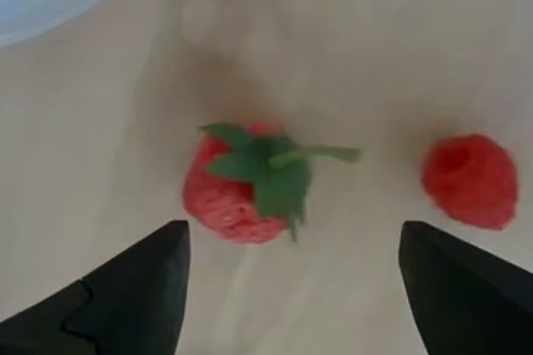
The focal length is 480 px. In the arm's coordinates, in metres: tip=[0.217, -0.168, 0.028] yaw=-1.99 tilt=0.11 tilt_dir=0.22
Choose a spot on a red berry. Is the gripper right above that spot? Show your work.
Red berry: pixel (471, 180)
Where the gripper would land: (282, 216)
Gap right in the picture: about 0.049 m
Gap up in the picture: about 0.009 m
Picture right, in the arm's axes = (cos(yaw), sin(yaw)) = (cos(-1.99), sin(-1.99)) = (-0.407, -0.913)
Picture up, in the arm's axes = (-sin(yaw), cos(yaw)) = (0.913, -0.407)
Move = gap right * picture right + gap up * picture up = 0.049 * (-0.407, -0.913) + 0.009 * (0.913, -0.407) = (-0.012, -0.048) m
Target = tip + move = (0.217, -0.168) + (-0.012, -0.048) = (0.205, -0.216) m
Distance to move = sqrt((-0.012)^2 + (-0.048)^2) = 0.049 m
Lined up (within 0.02 m)? 0.049 >= 0.02, so no
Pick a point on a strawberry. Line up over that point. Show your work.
Strawberry: pixel (242, 184)
Where the gripper would land: (282, 216)
Gap right in the picture: about -0.010 m
Gap up in the picture: about 0.009 m
Picture right, in the arm's axes = (cos(yaw), sin(yaw)) = (cos(-1.99), sin(-1.99)) = (-0.407, -0.913)
Picture up, in the arm's axes = (-sin(yaw), cos(yaw)) = (0.913, -0.407)
Move = gap right * picture right + gap up * picture up = -0.010 * (-0.407, -0.913) + 0.009 * (0.913, -0.407) = (0.012, 0.005) m
Target = tip + move = (0.217, -0.168) + (0.012, 0.005) = (0.229, -0.163) m
Distance to move = sqrt(0.012^2 + 0.005^2) = 0.013 m
Already lined up (within 0.02 m)? 0.013 < 0.02, so yes
